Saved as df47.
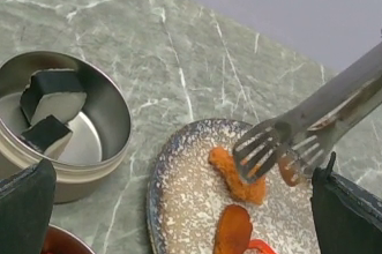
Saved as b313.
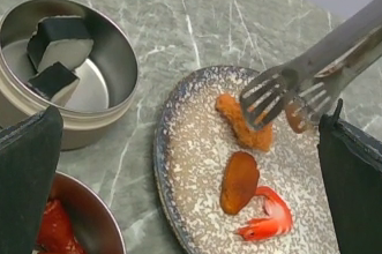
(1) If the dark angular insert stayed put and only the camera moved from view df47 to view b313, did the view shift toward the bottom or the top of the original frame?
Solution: the bottom
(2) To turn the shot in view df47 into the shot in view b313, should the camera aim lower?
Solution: yes
